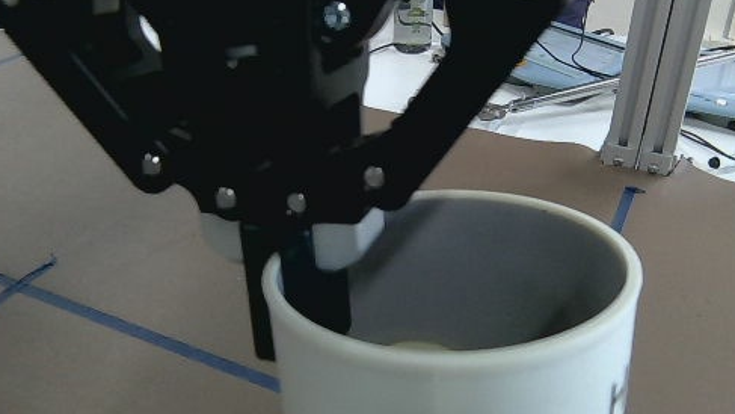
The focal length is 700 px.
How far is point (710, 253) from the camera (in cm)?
56.9
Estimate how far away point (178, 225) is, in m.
0.598
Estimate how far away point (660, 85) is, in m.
0.619
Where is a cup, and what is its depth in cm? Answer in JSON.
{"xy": [453, 411], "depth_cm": 14.8}
